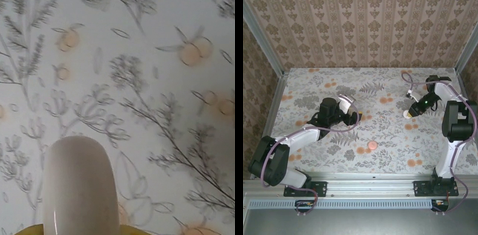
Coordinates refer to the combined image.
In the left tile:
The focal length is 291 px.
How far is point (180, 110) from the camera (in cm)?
14.3
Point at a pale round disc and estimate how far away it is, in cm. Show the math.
Position in the image: (78, 192)
Edge pixels: (43, 222), (118, 217)
Size in pixels = sqrt((118 - 43)^2 + (222 - 217)^2) = 75 px
Real size: about 1.9 cm
Distance from the camera = focal length * real size / size in pixels = 291 * 1.9 / 75 = 7.4 cm
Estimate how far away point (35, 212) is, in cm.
18.8
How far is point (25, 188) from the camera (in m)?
0.19
